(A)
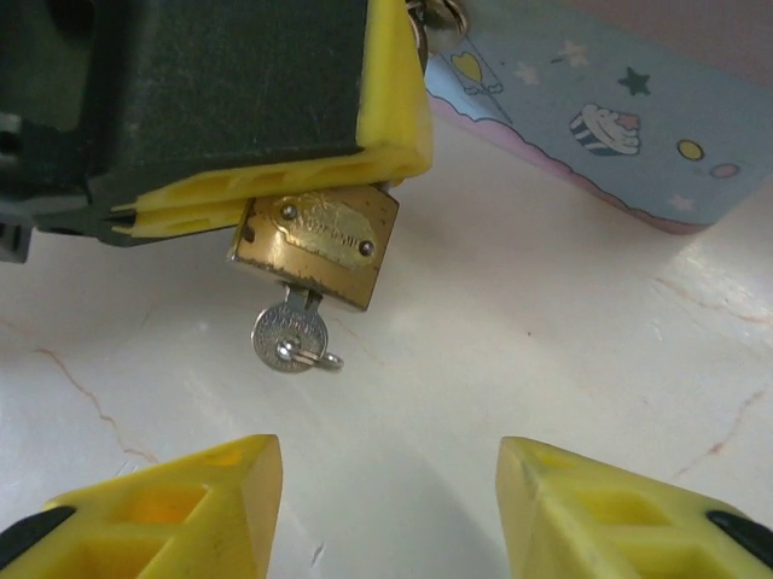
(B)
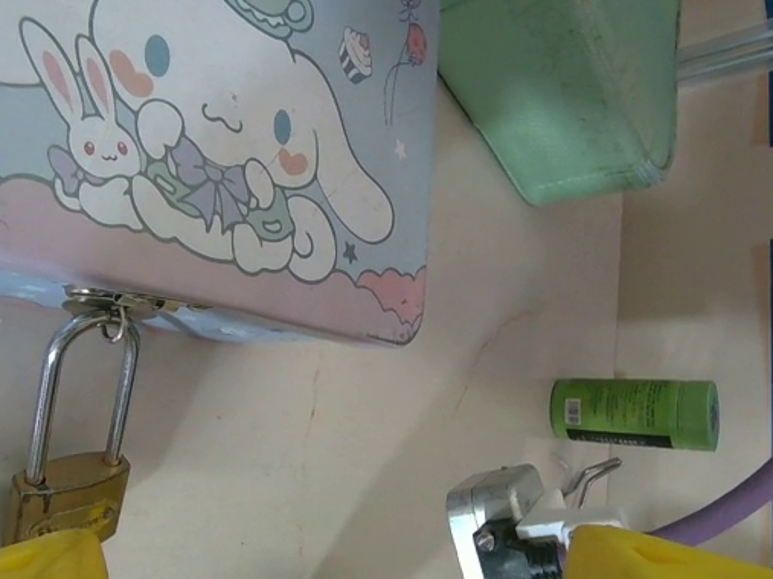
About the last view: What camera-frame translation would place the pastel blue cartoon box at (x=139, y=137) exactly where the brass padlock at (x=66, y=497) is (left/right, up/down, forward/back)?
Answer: 32 millimetres left, 79 millimetres down, 41 millimetres forward
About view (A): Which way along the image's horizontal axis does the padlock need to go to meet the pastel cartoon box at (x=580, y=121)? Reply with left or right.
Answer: right
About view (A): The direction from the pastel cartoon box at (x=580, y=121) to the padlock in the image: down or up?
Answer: down
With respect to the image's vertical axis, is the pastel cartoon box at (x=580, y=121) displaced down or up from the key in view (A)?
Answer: up
